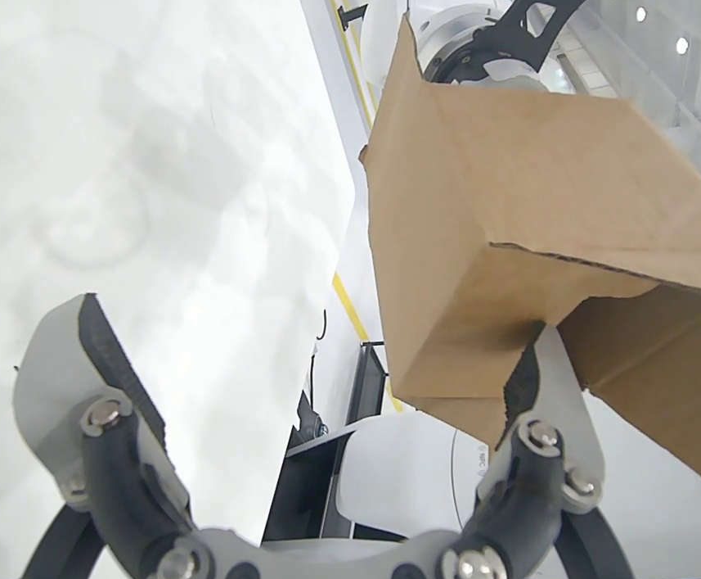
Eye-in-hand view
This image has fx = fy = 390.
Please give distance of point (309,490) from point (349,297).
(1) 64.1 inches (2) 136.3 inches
(1)
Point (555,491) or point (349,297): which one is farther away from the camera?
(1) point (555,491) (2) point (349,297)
(2)
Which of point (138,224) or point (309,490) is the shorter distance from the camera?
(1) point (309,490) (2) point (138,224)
(2)
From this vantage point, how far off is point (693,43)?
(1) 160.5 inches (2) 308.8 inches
(1)
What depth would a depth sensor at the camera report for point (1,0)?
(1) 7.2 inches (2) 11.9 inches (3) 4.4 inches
(1)
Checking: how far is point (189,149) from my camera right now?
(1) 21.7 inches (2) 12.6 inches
(2)
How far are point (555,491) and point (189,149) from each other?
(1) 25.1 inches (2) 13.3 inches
(2)
